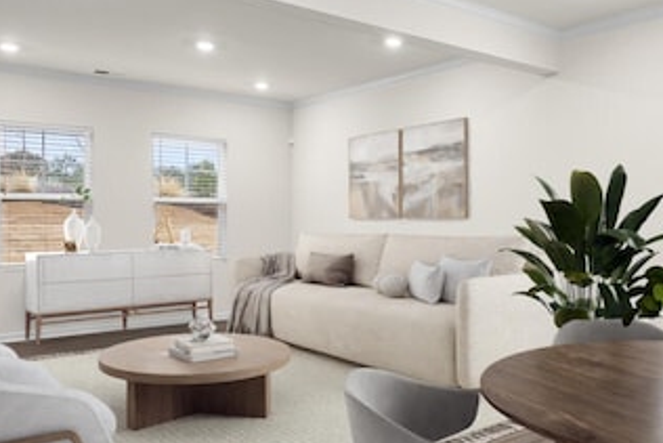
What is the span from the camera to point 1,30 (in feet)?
17.5

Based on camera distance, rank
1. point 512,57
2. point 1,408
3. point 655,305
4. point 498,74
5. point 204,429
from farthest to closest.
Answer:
point 498,74 → point 512,57 → point 204,429 → point 1,408 → point 655,305

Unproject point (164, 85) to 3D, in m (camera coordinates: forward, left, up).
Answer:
(7.23, 1.72, 1.47)

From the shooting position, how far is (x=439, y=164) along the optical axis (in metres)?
5.92

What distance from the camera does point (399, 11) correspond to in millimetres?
3973

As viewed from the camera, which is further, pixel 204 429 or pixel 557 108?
pixel 557 108

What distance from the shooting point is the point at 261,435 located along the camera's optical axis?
11.4 ft

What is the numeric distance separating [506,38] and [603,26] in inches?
28.4

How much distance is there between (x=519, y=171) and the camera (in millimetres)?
5124

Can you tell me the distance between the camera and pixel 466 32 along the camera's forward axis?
4281 mm

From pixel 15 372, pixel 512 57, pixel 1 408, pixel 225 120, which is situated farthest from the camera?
pixel 225 120

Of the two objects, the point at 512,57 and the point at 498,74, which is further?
the point at 498,74

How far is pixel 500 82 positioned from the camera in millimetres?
5322

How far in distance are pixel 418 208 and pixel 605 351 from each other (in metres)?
4.31

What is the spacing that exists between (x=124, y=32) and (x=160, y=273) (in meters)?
2.57

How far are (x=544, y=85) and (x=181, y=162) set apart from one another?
13.9 ft

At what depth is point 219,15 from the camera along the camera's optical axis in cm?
472

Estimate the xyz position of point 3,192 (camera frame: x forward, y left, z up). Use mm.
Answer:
(6577, 3013, 279)

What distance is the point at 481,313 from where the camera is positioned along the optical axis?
4.00m

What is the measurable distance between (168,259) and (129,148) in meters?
1.25

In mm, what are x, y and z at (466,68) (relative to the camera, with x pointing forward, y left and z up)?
(5687, -1248, 1391)

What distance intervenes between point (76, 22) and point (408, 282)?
10.2 feet

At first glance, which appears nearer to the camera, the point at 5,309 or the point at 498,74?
the point at 498,74
